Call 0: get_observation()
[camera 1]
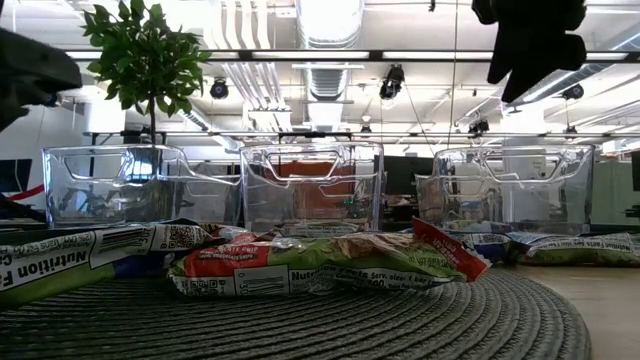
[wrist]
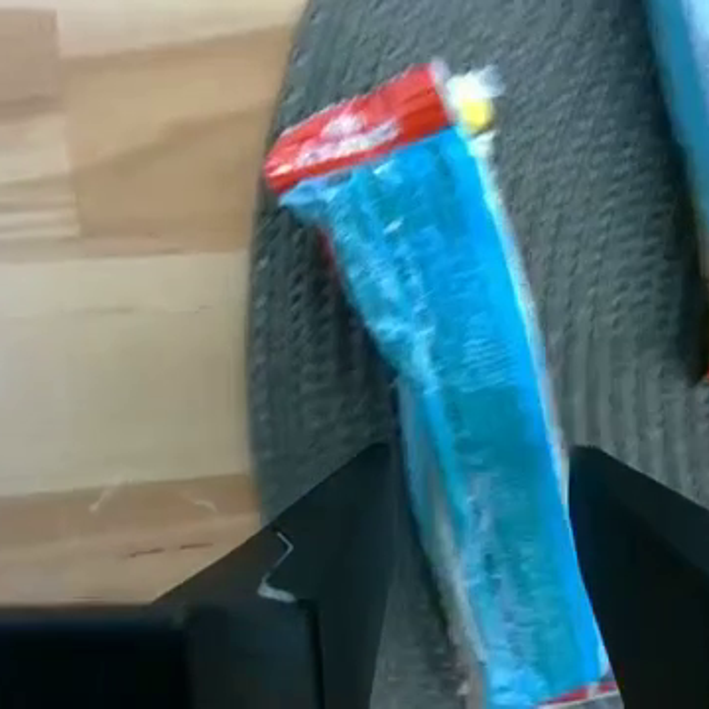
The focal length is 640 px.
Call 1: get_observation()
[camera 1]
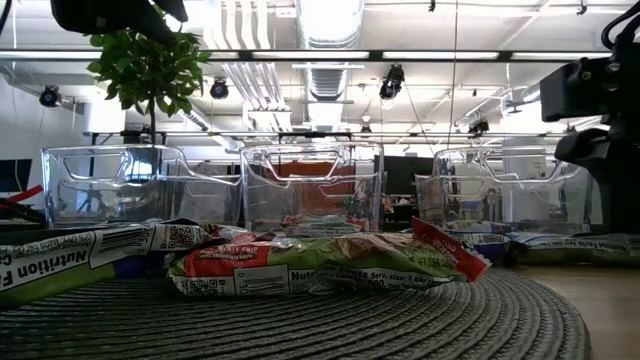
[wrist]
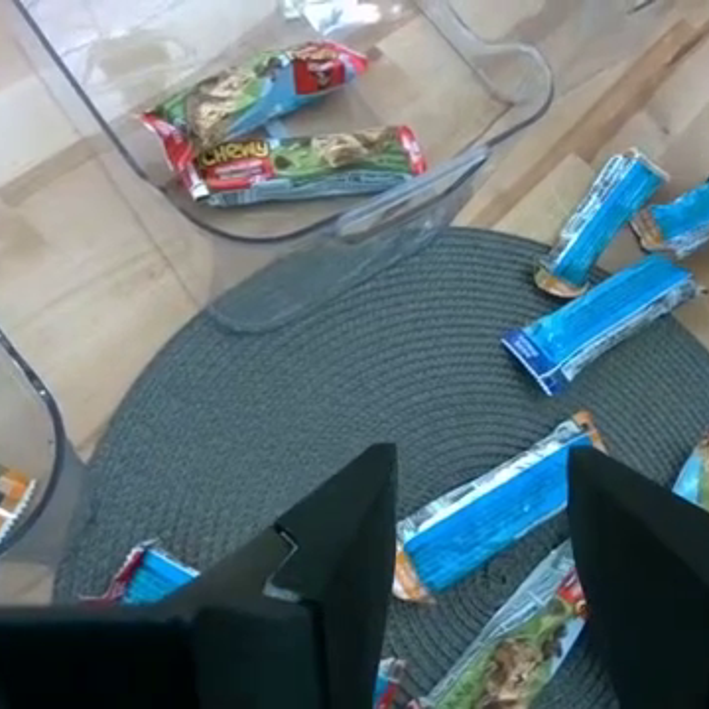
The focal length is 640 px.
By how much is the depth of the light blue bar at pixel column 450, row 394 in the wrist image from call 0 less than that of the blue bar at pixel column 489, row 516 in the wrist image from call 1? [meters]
0.180m

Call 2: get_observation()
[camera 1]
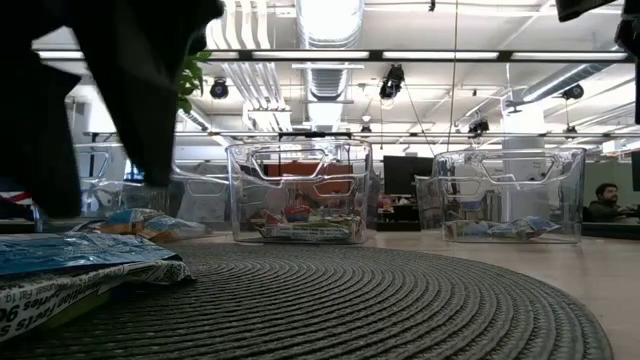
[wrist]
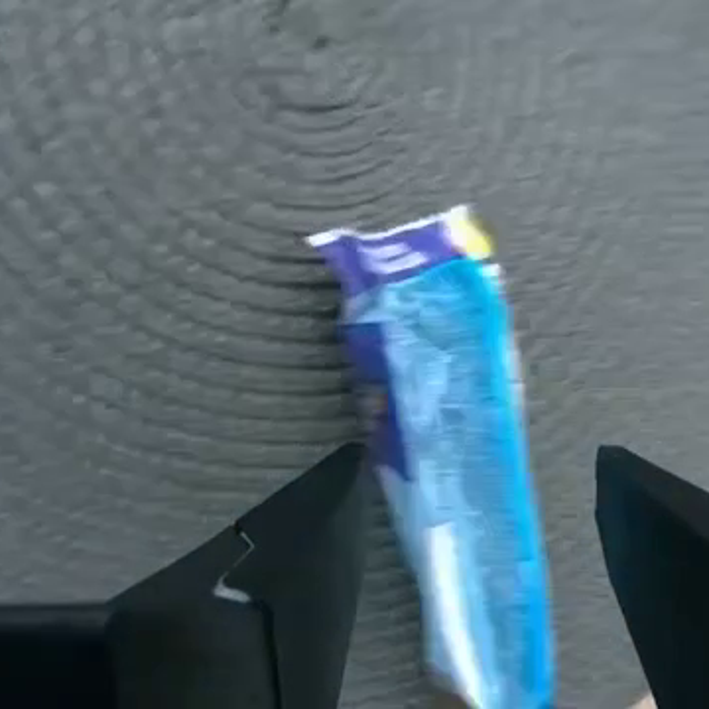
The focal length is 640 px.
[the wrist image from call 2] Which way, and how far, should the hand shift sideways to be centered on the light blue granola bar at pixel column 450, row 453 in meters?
0.005m left

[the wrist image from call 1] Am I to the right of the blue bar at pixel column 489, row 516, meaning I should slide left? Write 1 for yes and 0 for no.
0

